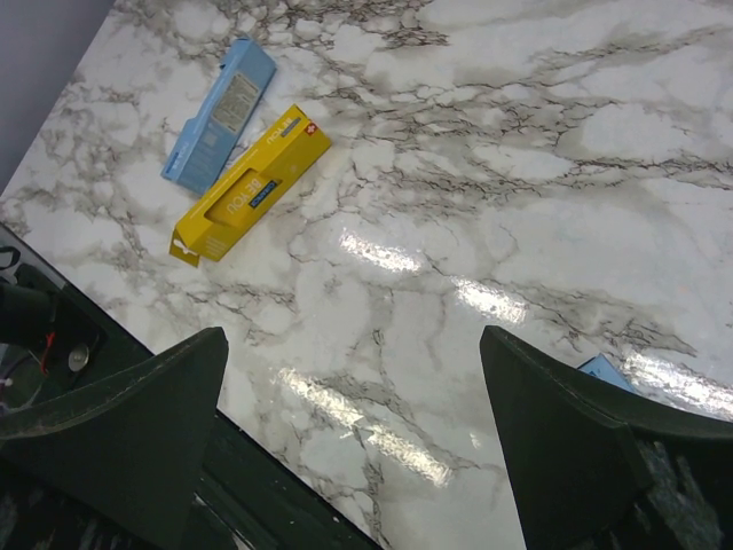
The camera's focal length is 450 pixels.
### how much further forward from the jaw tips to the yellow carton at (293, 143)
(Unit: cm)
26 centimeters

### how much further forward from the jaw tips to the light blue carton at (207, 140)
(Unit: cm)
31 centimeters

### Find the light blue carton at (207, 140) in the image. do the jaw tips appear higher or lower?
lower

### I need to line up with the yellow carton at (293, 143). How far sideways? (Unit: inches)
2 inches to the left

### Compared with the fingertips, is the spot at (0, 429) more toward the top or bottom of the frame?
bottom

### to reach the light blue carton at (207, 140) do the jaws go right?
no

